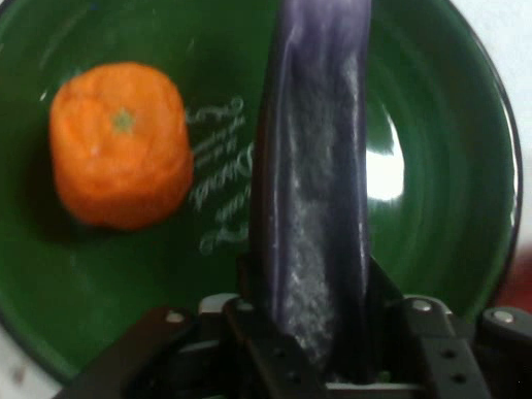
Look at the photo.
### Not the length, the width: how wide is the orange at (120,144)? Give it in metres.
I'd put it at 0.050 m.

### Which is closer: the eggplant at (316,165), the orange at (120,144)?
The eggplant is closer.

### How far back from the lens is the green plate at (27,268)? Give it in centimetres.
Looks like 24.1 cm.

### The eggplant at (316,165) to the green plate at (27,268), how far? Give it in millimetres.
Straight line: 130 mm.

